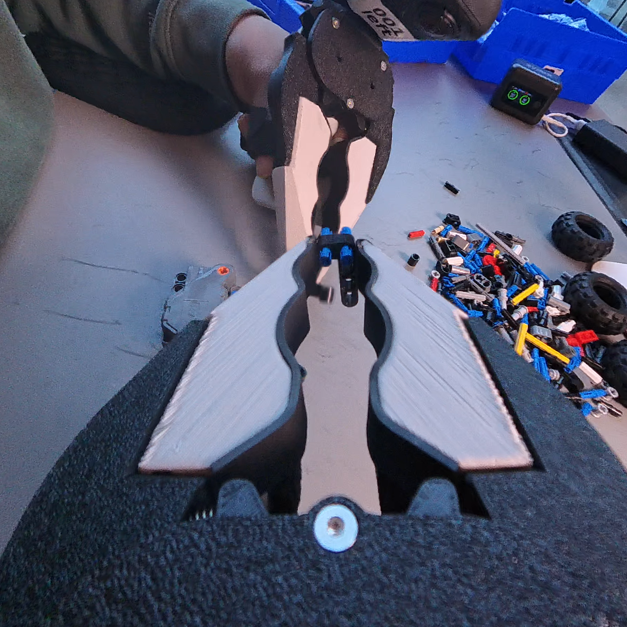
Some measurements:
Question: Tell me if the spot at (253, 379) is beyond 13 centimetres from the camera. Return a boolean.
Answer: False

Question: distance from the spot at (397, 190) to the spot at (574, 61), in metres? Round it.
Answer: 0.48 metres.

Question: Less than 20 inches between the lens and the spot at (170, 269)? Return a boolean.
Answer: True

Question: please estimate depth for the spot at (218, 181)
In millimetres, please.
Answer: 301 millimetres.

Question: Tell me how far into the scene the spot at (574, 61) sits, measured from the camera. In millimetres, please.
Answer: 546 millimetres.

